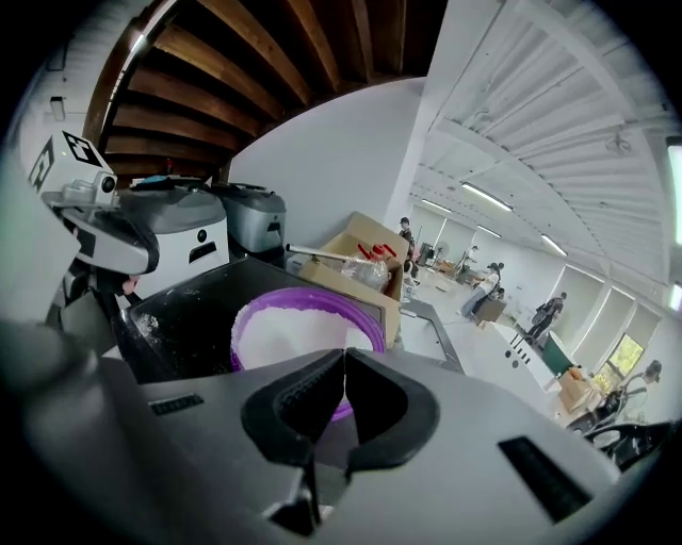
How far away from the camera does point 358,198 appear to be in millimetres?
1320

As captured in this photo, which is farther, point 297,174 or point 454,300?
point 454,300

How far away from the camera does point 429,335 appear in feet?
3.274

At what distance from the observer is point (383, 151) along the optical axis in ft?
3.747

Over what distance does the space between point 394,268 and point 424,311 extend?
1.440 feet

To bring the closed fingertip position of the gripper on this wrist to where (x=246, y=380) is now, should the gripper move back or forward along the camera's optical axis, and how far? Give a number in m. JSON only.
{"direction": "back", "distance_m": 0.052}

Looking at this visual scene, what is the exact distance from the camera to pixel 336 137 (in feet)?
3.711

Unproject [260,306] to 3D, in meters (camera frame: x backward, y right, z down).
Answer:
(-0.186, -0.106, 0.044)

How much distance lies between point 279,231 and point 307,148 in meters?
0.778

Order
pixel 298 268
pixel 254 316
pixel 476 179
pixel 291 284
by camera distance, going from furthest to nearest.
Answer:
pixel 476 179, pixel 298 268, pixel 291 284, pixel 254 316

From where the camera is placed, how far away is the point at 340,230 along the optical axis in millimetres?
1449

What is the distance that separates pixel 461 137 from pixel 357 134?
4.635ft

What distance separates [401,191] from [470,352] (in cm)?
277.1

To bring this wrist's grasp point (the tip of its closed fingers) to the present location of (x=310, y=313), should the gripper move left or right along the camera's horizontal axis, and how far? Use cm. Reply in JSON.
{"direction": "left", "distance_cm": 4.6}

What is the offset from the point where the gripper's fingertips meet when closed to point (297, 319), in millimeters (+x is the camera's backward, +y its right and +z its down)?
(-115, -61, 18)

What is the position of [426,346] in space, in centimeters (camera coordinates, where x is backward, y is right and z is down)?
(-88.5, 50.4, 47.1)

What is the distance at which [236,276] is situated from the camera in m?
0.470

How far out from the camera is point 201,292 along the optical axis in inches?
13.78

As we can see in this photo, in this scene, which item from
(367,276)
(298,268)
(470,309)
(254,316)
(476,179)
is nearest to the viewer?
(254,316)

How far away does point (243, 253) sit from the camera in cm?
99.5

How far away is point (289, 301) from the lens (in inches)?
8.73

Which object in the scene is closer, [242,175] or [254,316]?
[254,316]

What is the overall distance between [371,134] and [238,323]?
5.079ft

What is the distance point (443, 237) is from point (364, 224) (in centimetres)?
495.1

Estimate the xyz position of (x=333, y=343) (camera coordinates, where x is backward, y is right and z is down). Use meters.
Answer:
(-0.209, -0.017, 0.100)

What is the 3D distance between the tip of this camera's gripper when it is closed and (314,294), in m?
0.138
